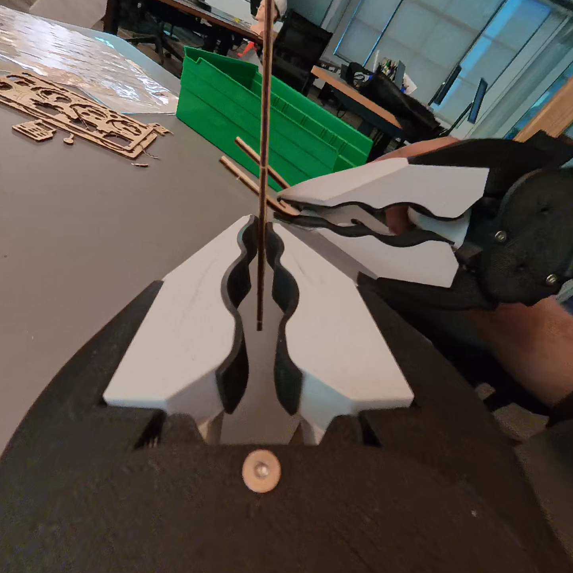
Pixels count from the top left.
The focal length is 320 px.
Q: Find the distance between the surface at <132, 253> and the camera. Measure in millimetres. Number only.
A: 259
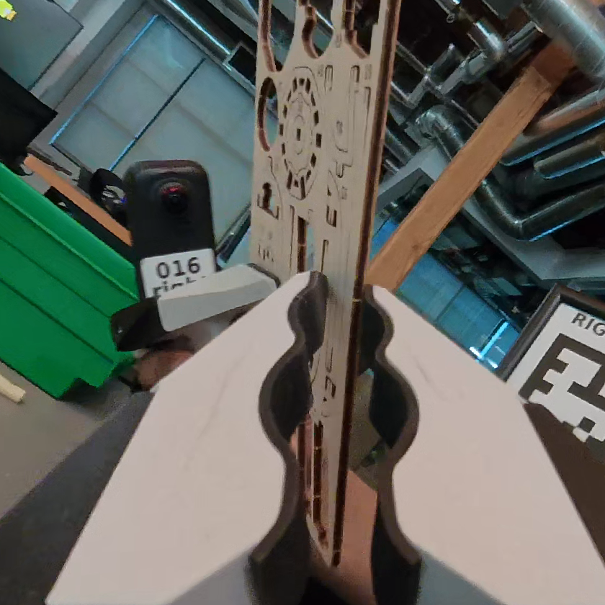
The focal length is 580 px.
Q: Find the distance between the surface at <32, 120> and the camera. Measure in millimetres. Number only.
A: 3128
